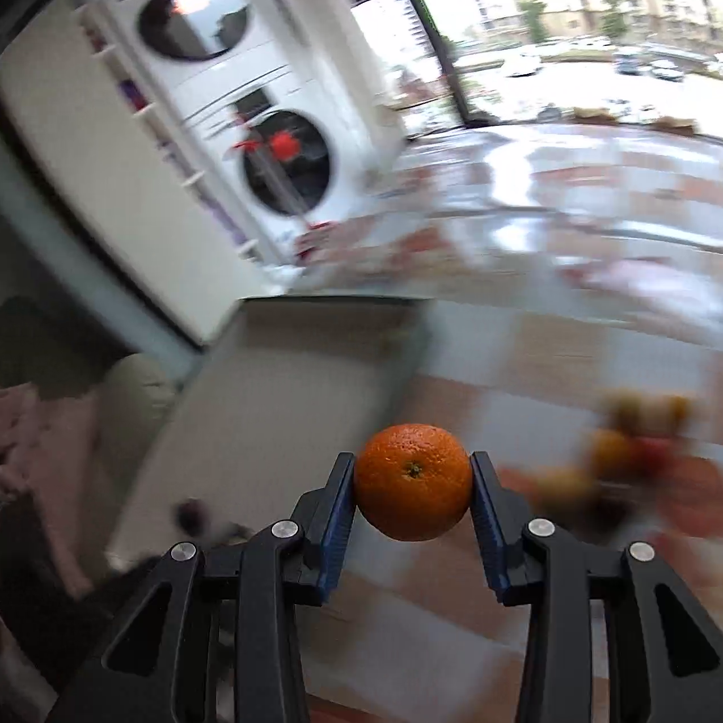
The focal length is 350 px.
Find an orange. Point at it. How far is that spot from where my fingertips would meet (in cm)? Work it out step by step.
Where the fingertips would meet: at (414, 471), depth ≈ 12.9 cm
Orange: at (411, 473), depth ≈ 9.9 cm
Forward = object depth - fingertip depth = 9.9 - 12.9 = -3.0 cm
Right of the fingertips ≈ -0.1 cm
Down from the fingertips ≈ -0.8 cm
Total distance = √(forward² + right² + down²) = √((-3.0)² + (-0.1)² + (-0.8)²) = 3.1 cm
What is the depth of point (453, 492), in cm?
9.9
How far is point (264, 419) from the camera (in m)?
0.250
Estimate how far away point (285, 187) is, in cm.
102.3
